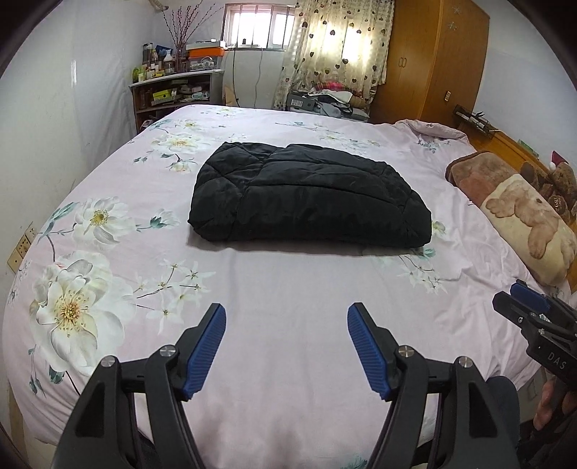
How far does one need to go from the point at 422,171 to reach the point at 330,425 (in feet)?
3.157

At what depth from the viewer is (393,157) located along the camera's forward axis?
80.9 cm

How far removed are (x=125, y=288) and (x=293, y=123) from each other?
0.966m

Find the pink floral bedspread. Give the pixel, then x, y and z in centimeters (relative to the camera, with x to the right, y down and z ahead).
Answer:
[288,288], at (0.6, 6.2, 33.2)

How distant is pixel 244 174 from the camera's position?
0.391m

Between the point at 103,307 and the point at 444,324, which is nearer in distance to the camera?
the point at 103,307

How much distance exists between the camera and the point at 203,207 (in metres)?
0.345

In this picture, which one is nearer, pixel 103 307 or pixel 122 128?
pixel 103 307

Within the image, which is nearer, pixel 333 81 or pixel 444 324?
pixel 444 324

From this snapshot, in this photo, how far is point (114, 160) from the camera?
0.473 meters

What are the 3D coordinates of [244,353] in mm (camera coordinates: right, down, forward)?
(-50, 133, 254)

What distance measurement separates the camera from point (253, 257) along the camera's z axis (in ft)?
1.190

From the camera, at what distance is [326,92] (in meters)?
1.492

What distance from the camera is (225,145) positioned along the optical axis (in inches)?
18.63

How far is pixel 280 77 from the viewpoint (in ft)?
5.047

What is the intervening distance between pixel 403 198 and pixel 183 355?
495 millimetres

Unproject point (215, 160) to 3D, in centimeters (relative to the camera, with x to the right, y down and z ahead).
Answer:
(-14.1, -17.9, 41.7)

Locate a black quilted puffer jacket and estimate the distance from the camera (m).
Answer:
(306, 202), 0.359 m

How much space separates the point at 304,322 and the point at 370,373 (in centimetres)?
23.0
